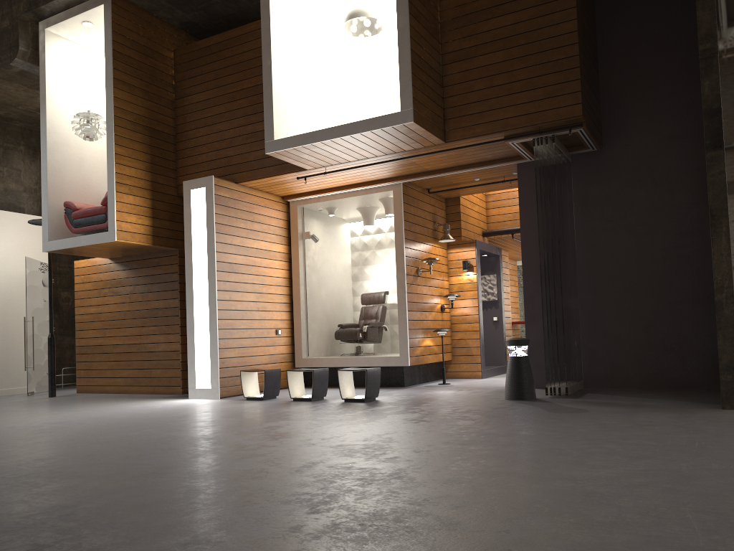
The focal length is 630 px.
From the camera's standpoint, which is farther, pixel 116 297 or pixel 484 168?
pixel 116 297

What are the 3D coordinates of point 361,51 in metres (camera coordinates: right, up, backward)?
(-0.08, 3.69, -9.16)

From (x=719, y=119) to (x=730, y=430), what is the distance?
290 cm

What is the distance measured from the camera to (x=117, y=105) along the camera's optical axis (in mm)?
8901

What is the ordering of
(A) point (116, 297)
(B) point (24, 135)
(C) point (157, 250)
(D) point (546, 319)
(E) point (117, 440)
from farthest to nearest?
(B) point (24, 135), (A) point (116, 297), (C) point (157, 250), (D) point (546, 319), (E) point (117, 440)

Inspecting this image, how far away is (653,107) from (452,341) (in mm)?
4686

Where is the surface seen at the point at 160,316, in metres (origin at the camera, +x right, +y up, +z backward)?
(-3.23, -0.14, -9.91)

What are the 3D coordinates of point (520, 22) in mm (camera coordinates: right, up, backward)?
(1753, 3244, -7240)

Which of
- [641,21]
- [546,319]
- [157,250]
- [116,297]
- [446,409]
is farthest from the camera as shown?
[116,297]

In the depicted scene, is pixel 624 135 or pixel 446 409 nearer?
pixel 446 409

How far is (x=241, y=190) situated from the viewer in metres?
9.31

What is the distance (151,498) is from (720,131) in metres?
5.58

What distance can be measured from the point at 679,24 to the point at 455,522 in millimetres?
7530

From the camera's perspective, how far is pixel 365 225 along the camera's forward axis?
10608 mm

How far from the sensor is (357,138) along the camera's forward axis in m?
7.33

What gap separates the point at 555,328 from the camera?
736cm

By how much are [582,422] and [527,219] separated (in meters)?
4.00

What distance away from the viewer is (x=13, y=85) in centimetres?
1032

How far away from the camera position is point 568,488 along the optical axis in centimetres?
309

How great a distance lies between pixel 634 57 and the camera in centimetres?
796

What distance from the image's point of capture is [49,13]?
30.9 ft

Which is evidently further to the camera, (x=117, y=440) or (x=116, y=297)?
(x=116, y=297)

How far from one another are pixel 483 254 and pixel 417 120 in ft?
16.0
